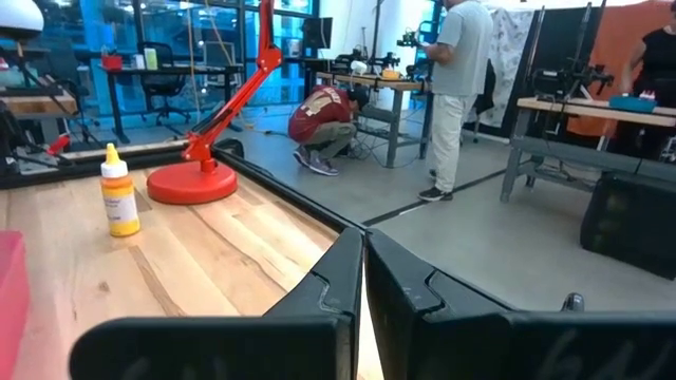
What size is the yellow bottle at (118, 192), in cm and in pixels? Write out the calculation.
Real size ≈ 12.0 cm
Edge pixels: (110, 143), (125, 236)
Size in pixels = sqrt((125 - 110)^2 + (236 - 143)^2) = 94 px
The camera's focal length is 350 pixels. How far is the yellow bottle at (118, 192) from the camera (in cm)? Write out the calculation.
Depth = focal length * real size / size in pixels = 350 * 12.0 / 94 = 44.7 cm
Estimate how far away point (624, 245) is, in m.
1.85
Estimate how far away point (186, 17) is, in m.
3.53
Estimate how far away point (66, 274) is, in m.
0.37
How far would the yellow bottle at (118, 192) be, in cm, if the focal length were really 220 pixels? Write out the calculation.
Depth = focal length * real size / size in pixels = 220 * 12.0 / 94 = 28.1 cm
